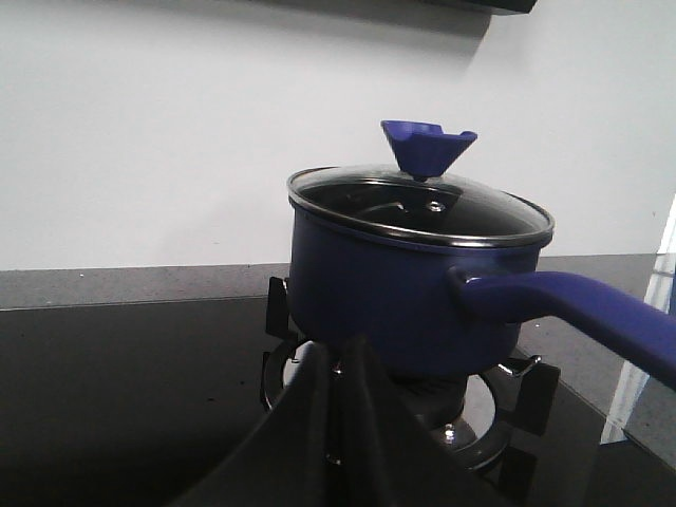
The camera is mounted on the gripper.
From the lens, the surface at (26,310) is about 17.4 inches away.
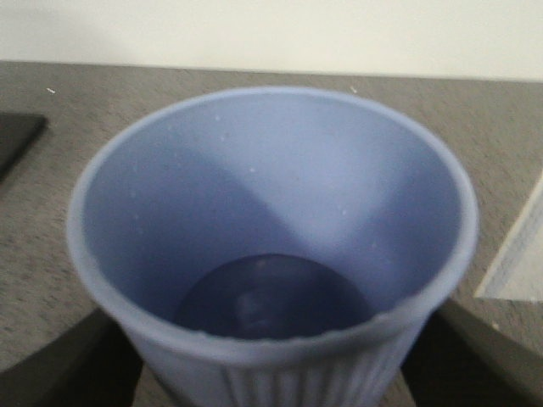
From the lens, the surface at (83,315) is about 8.2 inches away.
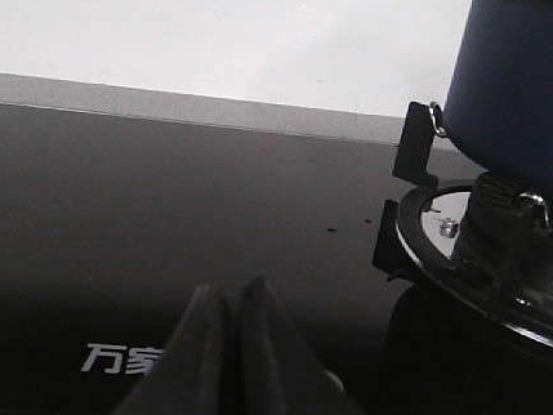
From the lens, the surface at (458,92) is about 12.4 inches away.
